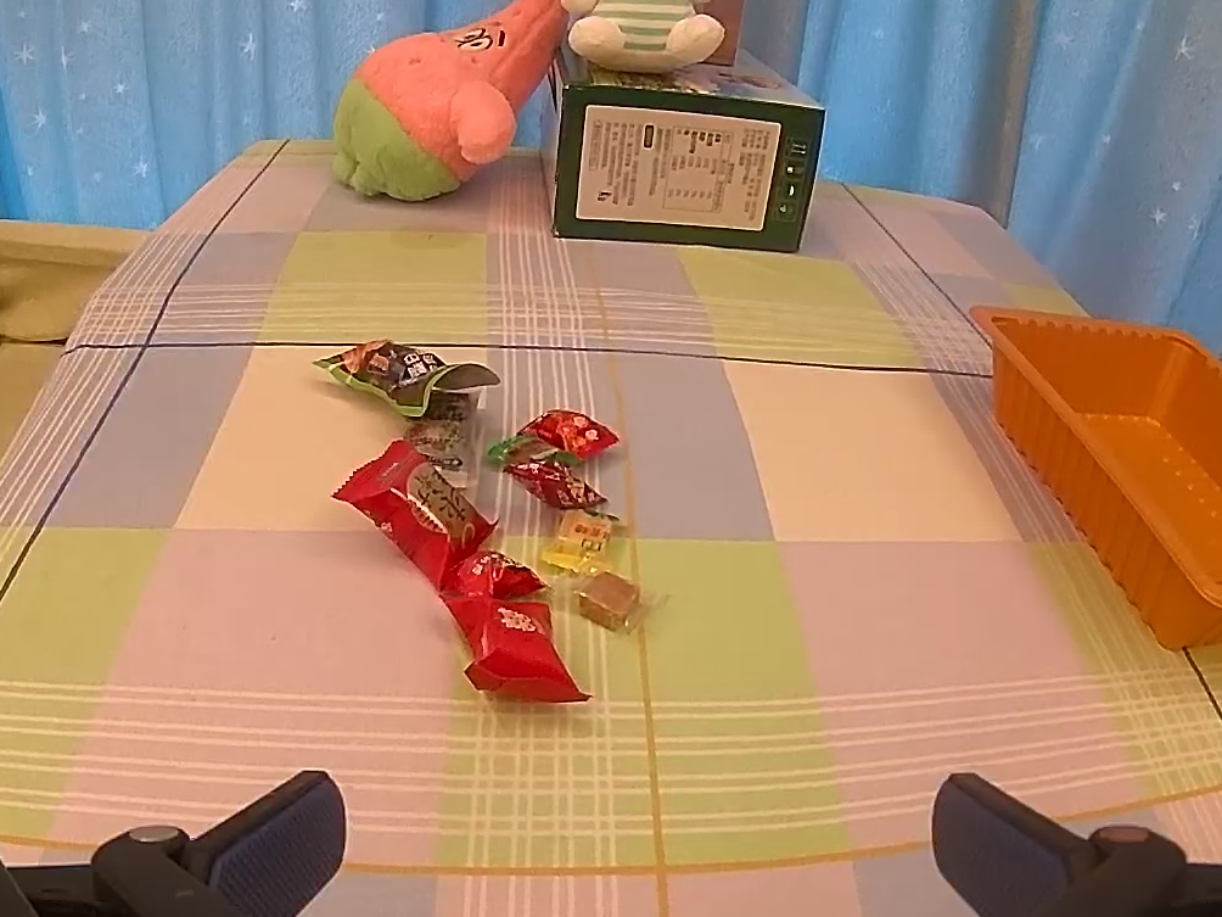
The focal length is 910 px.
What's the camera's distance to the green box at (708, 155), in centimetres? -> approx. 65.1cm
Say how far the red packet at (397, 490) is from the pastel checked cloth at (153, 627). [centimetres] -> approx. 12.4cm
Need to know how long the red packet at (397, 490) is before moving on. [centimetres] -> approx. 6.1cm
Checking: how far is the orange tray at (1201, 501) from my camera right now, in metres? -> approx. 0.529m
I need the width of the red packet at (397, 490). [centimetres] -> approx. 3.6cm
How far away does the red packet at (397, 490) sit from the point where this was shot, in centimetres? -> approx. 37.9cm
